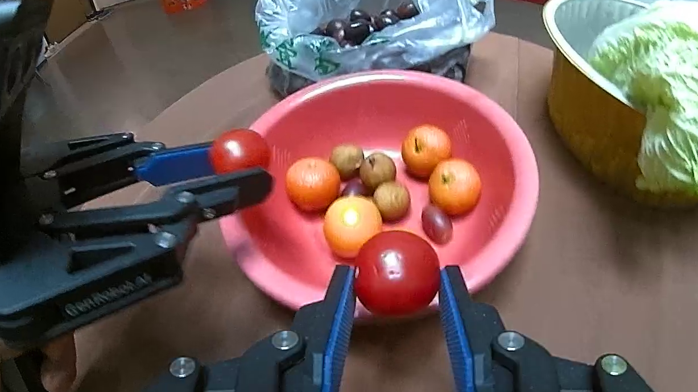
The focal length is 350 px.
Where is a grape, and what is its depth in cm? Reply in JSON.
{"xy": [437, 225], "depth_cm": 22.5}
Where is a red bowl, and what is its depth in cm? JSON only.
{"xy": [279, 245], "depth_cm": 20.9}
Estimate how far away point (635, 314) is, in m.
0.185
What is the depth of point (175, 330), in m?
0.194
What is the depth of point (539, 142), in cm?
29.3
